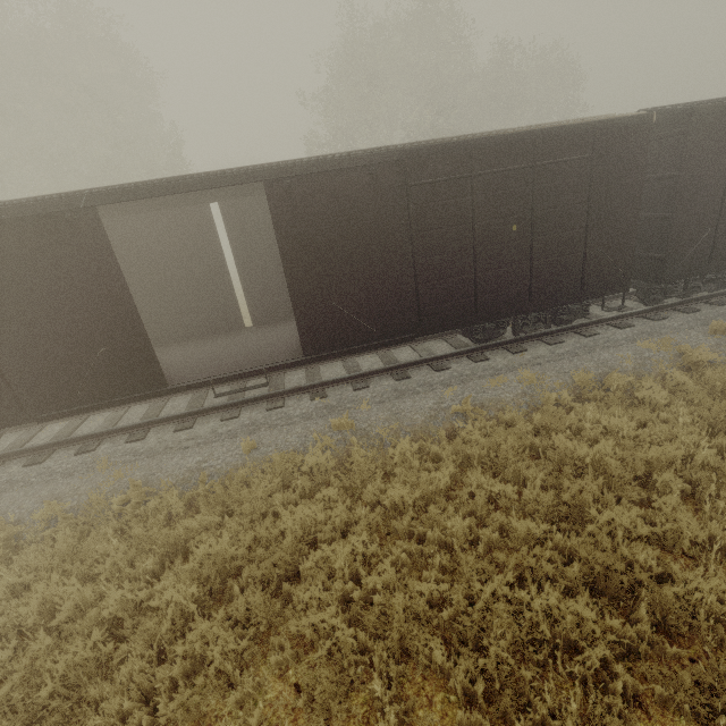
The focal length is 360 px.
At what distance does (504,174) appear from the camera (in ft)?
23.6

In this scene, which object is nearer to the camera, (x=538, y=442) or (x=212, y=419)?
(x=538, y=442)

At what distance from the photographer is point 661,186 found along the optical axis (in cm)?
844

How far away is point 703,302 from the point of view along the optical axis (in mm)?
10352

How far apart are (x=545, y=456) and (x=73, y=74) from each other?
3044 centimetres

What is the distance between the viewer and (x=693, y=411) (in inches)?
264

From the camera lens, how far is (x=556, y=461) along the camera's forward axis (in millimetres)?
6227

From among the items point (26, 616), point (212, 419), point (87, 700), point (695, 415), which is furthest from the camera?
point (212, 419)

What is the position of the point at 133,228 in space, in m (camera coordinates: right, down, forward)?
(-5.73, -3.36, 9.06)

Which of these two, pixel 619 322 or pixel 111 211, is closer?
pixel 111 211

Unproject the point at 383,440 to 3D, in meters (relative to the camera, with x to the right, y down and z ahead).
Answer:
(0.39, 1.46, 6.82)

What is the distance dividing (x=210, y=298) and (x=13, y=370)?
4493 millimetres

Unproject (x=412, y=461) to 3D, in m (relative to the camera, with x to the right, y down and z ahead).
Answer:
(0.87, 1.73, 6.39)

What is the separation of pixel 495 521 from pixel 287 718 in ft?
11.3

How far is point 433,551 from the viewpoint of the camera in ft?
16.6

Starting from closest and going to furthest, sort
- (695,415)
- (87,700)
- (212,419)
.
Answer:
(87,700) < (695,415) < (212,419)

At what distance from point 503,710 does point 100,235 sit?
8.37m

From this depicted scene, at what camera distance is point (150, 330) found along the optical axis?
10.0 metres

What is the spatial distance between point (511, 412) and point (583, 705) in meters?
4.51

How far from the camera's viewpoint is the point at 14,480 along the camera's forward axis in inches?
293

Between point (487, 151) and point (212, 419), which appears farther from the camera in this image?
point (212, 419)

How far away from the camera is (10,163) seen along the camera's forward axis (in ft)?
62.6
